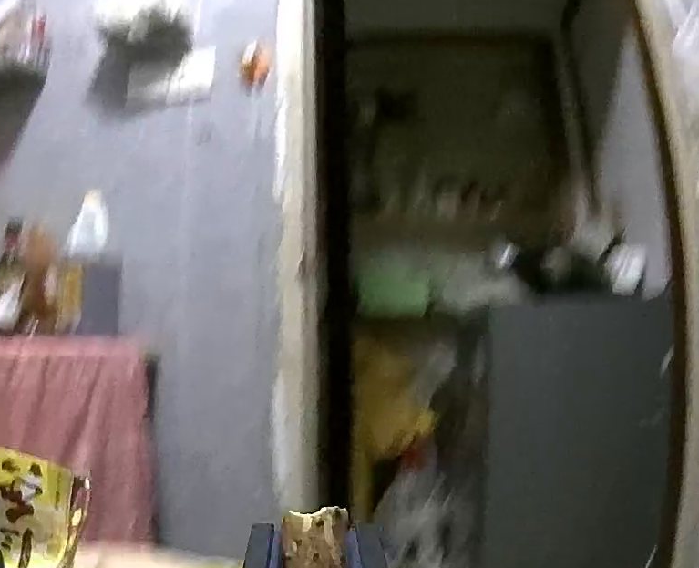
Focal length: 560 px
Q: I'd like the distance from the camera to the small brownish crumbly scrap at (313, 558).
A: 107 millimeters
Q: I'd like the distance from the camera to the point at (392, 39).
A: 2302 millimeters
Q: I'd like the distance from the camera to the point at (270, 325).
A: 887 millimeters
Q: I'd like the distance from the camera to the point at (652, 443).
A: 1128 millimeters
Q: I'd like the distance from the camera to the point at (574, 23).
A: 1905 millimeters
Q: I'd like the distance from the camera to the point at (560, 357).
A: 1172 millimeters
